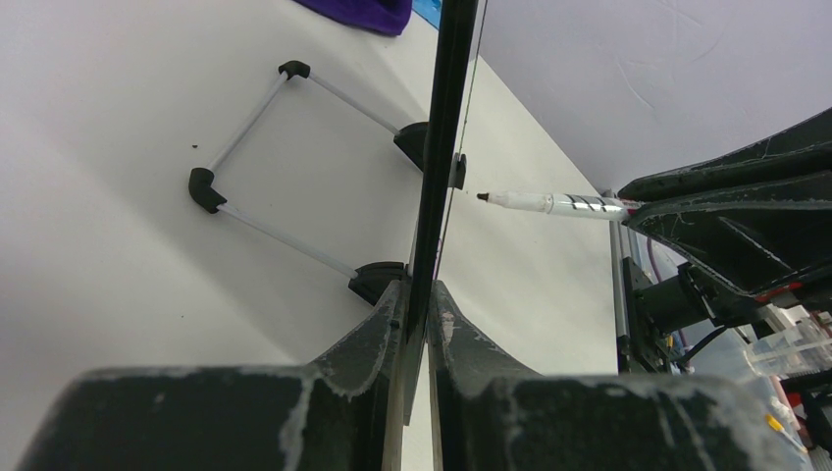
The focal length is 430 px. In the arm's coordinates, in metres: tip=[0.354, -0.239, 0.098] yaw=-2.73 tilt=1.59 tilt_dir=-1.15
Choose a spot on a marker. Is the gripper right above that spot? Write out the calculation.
Marker: at (552, 203)
Going straight down, the gripper lands at: (300, 375)
Error right in the image ~ 0.053 m
Error up in the image ~ 0.051 m
Image right, in the arm's axes = (cos(yaw), sin(yaw)) = (cos(-2.73), sin(-2.73)) = (-0.916, -0.400)
Image up, in the arm's axes = (-sin(yaw), cos(yaw)) = (0.400, -0.916)
Move = error right * image right + error up * image up = 0.053 * (-0.916, -0.400) + 0.051 * (0.400, -0.916) = (-0.028, -0.068) m
Goal = tip + move = (0.354, -0.239) + (-0.028, -0.068) = (0.326, -0.307) m
Length of the move = sqrt((-0.028)**2 + (-0.068)**2) = 0.074 m
Lined up (within 0.02 m)? 0.074 >= 0.02, so no
